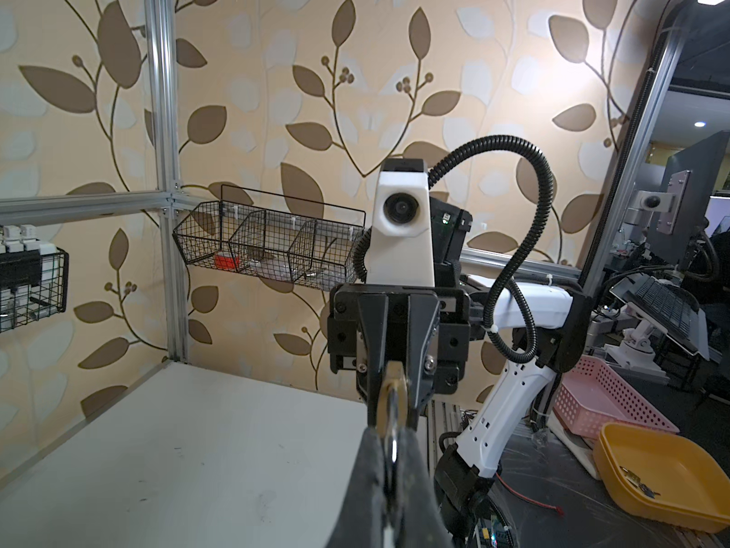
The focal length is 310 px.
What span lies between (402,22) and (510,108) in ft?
0.918

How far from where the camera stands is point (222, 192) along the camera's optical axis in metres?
0.771

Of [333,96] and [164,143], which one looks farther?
[164,143]

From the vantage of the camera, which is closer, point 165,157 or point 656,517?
point 656,517

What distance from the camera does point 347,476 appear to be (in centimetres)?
61.6

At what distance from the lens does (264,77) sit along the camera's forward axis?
0.701 metres

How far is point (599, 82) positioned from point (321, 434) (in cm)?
91.5

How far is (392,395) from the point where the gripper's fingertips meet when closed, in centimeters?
3.6

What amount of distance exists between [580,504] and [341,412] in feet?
1.790

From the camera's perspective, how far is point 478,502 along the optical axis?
18.54 inches

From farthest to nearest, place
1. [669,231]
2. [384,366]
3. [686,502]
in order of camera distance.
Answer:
[686,502] → [669,231] → [384,366]

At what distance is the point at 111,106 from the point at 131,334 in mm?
469

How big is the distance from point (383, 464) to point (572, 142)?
758 millimetres

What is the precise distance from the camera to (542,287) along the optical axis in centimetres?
43.1

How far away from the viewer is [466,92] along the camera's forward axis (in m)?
0.631

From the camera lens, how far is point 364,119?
2.242 ft

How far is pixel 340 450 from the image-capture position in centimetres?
67.0

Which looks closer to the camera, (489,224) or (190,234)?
(489,224)

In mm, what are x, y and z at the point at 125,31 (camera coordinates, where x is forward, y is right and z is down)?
(649, -470, -449)

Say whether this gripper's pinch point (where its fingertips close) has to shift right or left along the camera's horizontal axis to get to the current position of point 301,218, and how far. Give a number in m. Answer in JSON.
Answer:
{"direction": "left", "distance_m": 0.155}

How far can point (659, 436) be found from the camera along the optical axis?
25.56 inches

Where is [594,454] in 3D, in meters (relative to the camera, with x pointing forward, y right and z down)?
(0.662, 0.535, 0.392)

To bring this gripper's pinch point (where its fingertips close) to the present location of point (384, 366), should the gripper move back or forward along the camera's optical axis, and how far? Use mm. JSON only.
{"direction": "forward", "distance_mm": 66}

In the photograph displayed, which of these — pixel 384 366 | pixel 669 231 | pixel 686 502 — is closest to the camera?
pixel 384 366

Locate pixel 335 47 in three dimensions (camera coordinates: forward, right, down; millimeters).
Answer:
(659, -61, -451)

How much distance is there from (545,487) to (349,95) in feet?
2.962

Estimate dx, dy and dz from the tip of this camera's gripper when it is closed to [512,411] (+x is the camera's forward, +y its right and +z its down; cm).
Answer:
(37.1, 22.7, 15.3)
